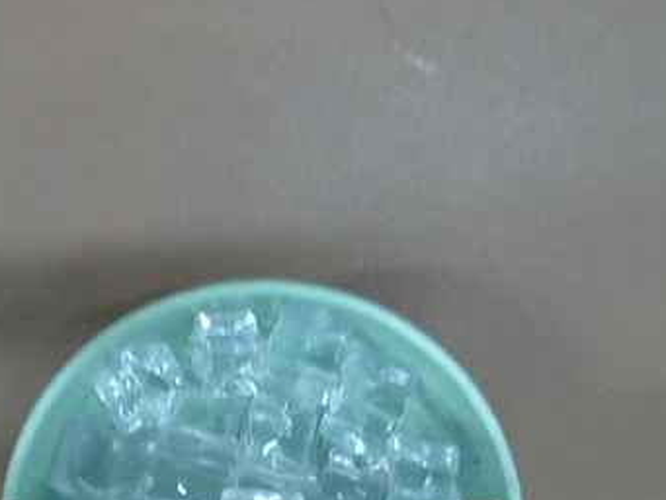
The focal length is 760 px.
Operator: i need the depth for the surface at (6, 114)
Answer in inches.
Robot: 9.2 inches
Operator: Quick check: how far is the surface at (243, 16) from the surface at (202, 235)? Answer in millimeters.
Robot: 70 millimeters
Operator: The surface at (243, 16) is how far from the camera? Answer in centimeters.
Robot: 23.6 centimeters
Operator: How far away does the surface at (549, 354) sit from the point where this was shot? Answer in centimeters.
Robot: 24.9 centimeters
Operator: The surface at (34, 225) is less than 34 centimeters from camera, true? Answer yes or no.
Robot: yes
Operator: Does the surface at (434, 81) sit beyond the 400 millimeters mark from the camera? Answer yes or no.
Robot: no
